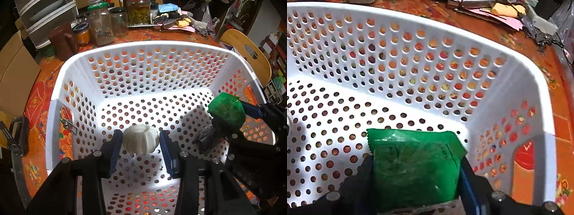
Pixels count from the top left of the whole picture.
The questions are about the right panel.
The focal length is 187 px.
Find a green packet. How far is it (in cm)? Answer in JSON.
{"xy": [415, 169], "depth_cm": 10.4}
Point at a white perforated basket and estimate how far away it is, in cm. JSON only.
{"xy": [368, 9], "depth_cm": 14.0}
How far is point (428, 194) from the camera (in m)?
0.10
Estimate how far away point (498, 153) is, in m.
0.15
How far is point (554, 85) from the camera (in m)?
0.31
